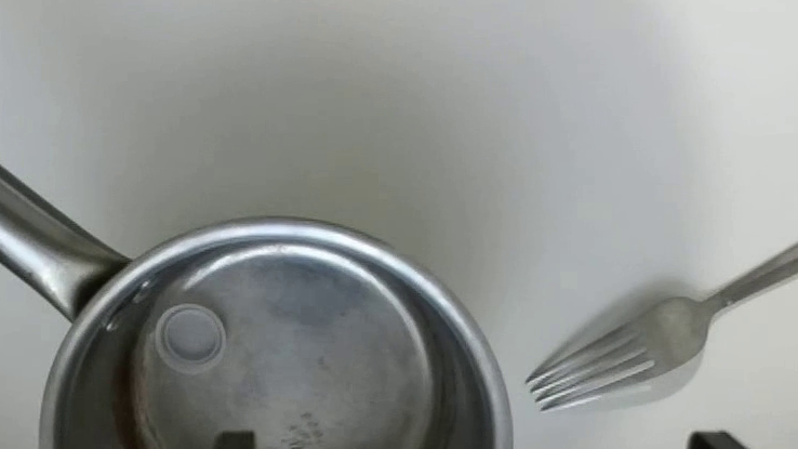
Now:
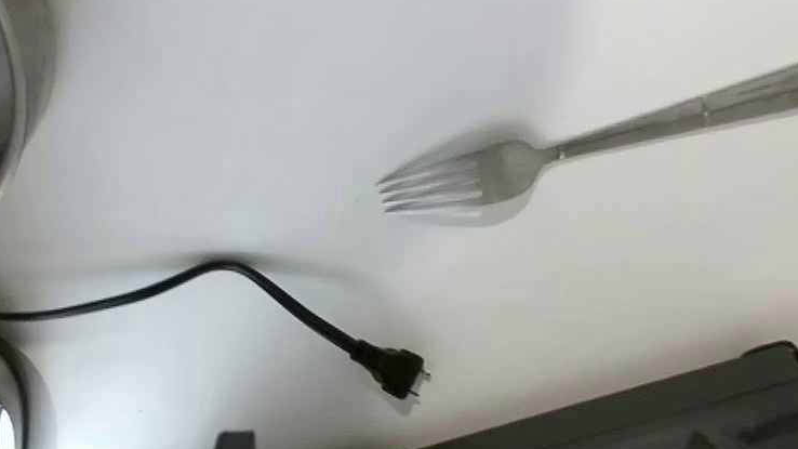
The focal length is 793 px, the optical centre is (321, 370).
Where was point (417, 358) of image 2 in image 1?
out of view
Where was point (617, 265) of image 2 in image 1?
out of view
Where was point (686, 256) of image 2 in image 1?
out of view
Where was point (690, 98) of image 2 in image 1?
out of view
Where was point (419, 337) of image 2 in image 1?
out of view
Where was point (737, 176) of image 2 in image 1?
out of view
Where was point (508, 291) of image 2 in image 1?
out of view
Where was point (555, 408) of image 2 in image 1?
out of view
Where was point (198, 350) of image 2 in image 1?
out of view
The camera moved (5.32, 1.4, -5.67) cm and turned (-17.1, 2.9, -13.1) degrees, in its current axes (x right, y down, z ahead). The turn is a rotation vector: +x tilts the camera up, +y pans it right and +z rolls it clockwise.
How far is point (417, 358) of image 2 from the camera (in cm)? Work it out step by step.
Same point in image 1: out of view, so can't triangulate
Estimated depth ~ 44.2 cm
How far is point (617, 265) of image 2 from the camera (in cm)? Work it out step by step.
Same point in image 1: out of view, so can't triangulate
Estimated depth ~ 41.5 cm
